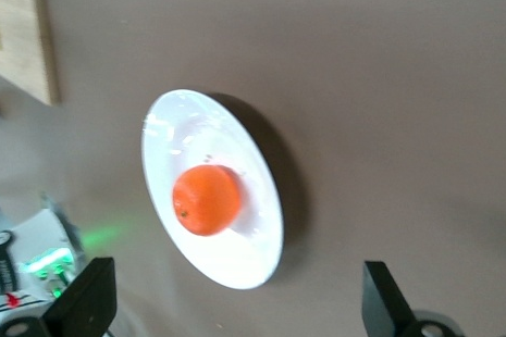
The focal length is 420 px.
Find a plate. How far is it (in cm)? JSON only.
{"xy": [188, 130], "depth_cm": 48.0}
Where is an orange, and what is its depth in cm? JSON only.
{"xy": [206, 196], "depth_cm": 42.3}
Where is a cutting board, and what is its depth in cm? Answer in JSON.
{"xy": [17, 52], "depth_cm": 78.6}
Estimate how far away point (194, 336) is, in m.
0.63
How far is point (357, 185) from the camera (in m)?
0.35
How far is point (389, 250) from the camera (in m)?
0.35
